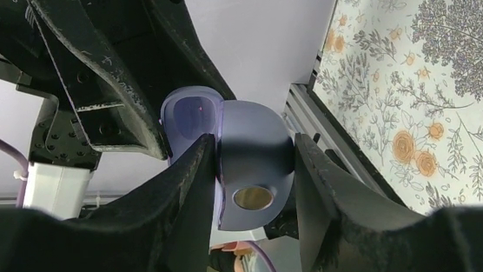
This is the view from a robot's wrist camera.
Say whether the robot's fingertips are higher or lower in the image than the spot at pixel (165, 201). In the image, the robot's fingertips appear higher than the spot at pixel (165, 201).
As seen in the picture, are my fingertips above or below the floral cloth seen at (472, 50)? In the picture, the fingertips are below the floral cloth seen at (472, 50).
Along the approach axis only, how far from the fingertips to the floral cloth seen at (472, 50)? 7.3 inches more.
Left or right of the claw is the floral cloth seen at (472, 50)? My answer: right.
